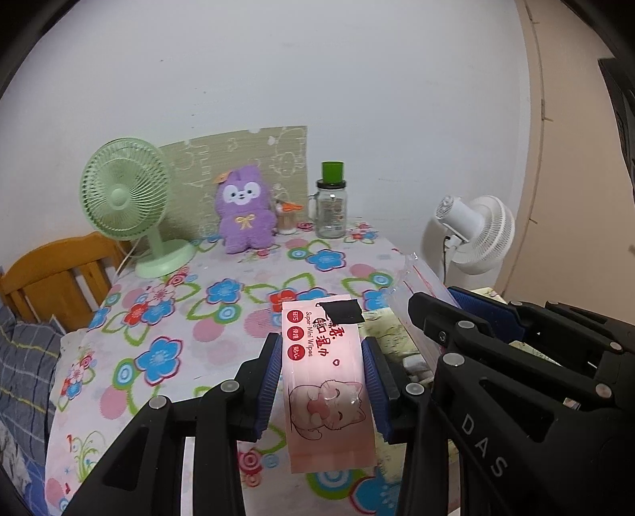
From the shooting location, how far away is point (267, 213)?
1.908 ft

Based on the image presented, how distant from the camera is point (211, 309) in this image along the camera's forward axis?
0.391 meters

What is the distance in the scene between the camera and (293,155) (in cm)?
63.6

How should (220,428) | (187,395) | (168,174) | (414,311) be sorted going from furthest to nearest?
1. (168,174)
2. (187,395)
3. (414,311)
4. (220,428)

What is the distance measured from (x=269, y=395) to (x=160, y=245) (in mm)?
578

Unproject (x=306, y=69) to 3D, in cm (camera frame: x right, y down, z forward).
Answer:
(-3.0, -51.2, 52.0)

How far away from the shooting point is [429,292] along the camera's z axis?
0.130 metres

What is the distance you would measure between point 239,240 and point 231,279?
0.391 ft

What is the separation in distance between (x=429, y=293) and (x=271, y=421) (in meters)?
0.216

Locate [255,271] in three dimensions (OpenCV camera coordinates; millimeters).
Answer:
(-127, 26, 493)

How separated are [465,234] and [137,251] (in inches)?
40.80

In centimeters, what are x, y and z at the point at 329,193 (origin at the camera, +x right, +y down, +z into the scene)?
(2.8, -15.2, 56.7)

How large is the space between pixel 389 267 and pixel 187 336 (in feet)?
1.318

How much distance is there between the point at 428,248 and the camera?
0.917 m

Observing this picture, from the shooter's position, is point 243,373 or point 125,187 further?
point 125,187

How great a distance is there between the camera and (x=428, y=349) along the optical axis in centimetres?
11.3

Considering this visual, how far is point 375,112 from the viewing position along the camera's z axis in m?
0.624

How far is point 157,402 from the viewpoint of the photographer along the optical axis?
0.059 m

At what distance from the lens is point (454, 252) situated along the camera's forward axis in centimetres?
74.7

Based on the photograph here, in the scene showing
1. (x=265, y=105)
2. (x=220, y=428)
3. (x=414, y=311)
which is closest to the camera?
(x=220, y=428)

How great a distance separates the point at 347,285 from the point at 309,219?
0.341 meters

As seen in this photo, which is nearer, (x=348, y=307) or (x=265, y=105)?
(x=348, y=307)
